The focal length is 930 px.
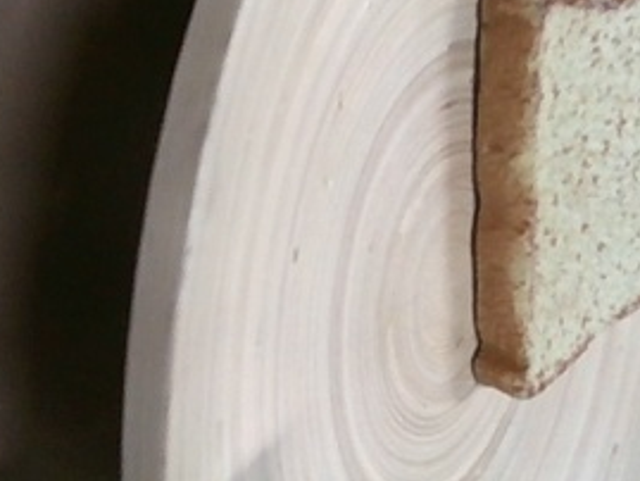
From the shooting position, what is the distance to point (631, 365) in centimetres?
34.5

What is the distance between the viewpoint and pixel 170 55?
172 millimetres

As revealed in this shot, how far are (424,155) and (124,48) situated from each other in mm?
93

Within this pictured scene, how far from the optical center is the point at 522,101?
23.8 cm

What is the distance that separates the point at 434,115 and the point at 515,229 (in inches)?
1.73

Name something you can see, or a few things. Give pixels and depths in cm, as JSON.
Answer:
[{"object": "plate", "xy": [355, 125], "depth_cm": 19.7}]

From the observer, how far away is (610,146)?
0.27m

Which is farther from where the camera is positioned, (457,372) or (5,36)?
(457,372)

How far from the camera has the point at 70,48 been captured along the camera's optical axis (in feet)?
0.50

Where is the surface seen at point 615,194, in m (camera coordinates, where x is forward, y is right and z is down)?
(0.279, 0.089, -0.014)

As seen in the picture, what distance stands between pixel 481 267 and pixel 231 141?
15.0 centimetres

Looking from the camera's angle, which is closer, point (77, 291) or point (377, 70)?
point (77, 291)

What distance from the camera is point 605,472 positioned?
342 mm

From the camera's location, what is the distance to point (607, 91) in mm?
262

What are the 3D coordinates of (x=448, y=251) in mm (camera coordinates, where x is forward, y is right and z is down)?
(253, 35, 3)

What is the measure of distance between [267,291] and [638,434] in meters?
0.24

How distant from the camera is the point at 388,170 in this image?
0.710ft

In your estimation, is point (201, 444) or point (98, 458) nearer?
point (201, 444)
